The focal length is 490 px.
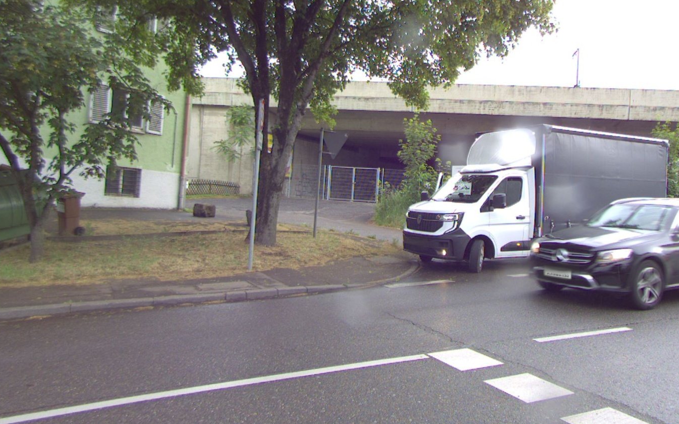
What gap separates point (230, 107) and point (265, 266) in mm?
24306

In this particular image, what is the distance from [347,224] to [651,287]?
1216 centimetres

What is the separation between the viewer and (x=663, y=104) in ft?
89.1

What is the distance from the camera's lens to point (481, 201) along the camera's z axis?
10517 millimetres

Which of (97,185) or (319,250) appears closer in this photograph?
(319,250)

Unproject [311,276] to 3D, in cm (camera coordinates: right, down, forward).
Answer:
(-49, 110, 884)

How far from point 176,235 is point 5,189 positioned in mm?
3330

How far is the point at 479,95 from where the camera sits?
29122 millimetres

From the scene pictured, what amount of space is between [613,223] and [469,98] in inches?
890

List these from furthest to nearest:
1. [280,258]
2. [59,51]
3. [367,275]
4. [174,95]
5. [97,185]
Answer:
[174,95], [97,185], [280,258], [367,275], [59,51]

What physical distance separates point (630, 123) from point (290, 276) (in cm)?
2919

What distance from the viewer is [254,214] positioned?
11341mm

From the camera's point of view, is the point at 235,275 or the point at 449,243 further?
the point at 449,243

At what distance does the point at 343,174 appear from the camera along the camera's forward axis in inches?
1687

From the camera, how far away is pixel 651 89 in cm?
2730

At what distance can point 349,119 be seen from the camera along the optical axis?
3333cm

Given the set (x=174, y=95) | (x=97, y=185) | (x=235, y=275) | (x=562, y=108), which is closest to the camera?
(x=235, y=275)

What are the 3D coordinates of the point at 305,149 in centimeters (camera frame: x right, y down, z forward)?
(-256, -458, 3755)

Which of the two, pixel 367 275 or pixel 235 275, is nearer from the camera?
pixel 235 275

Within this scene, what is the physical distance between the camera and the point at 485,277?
1031cm

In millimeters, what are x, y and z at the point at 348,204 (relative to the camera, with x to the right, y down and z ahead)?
(498, -397, 26269)

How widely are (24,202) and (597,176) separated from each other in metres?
12.3

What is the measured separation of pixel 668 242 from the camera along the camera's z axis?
7.36 metres
